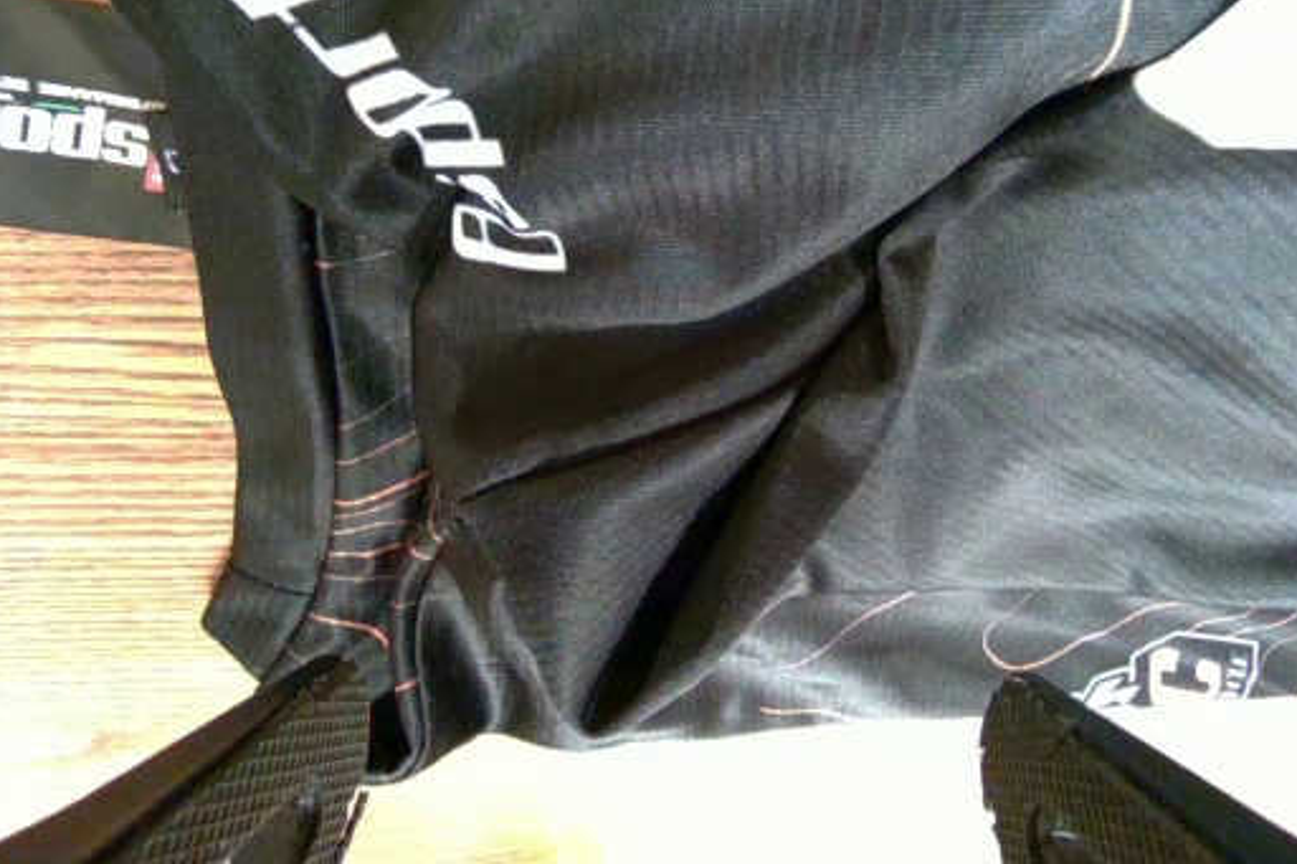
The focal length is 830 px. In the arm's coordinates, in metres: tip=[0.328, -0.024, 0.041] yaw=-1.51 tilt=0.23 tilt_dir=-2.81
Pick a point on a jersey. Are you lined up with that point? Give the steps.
Jersey: at (1085, 409)
Going straight down, the gripper lands at: (665, 557)
Offset right in the picture ≈ 0.063 m
Offset up in the picture ≈ 0.011 m
Picture right, in the arm's axes = (cos(yaw), sin(yaw)) = (cos(-1.51), sin(-1.51)) = (0.061, -0.998)
Picture up, in the arm's axes = (-sin(yaw), cos(yaw)) = (0.998, 0.061)
Move = offset right × picture right + offset up × picture up = 0.063 × (0.061, -0.998) + 0.011 × (0.998, 0.061) = (0.015, -0.062) m
Target = tip + move = (0.328, -0.024) + (0.015, -0.062) = (0.343, -0.086) m
Length of the move = √(0.015² + (-0.062)²) = 0.064 m
Lined up (within 0.02 m)? 0.064 ≥ 0.02, so no
